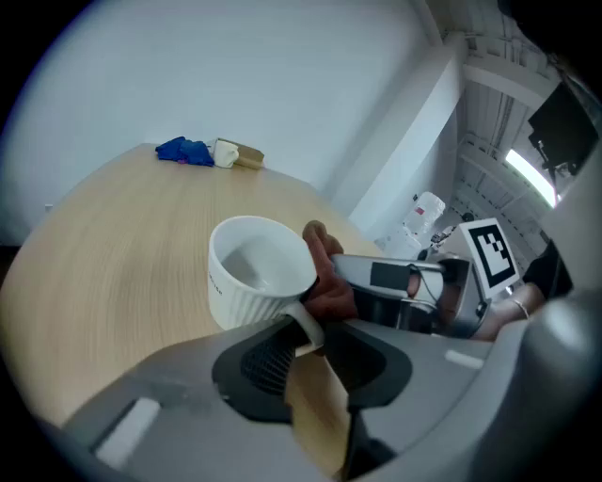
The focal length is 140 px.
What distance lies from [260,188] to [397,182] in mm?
1046

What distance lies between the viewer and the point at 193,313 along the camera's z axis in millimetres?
123

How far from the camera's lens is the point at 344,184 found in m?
1.040

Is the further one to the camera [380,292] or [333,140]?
[333,140]

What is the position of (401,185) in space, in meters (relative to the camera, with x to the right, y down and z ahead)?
(0.803, -0.467, 0.988)

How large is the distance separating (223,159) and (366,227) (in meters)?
1.181

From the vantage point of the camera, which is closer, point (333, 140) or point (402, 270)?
point (402, 270)

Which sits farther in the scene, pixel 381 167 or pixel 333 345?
pixel 381 167

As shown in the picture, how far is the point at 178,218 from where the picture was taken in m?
0.203

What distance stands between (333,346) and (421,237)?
1.326 m

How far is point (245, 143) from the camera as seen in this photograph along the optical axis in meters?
0.604

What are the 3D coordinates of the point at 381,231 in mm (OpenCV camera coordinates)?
(942, -140, 1589)

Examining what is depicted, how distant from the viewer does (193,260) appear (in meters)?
0.168

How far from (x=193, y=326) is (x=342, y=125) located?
1077 millimetres

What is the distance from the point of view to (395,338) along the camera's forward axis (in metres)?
0.061

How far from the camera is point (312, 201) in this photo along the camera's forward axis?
619 mm

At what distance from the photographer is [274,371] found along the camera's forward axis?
7.3cm

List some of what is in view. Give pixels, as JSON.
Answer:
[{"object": "mug", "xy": [260, 274]}]
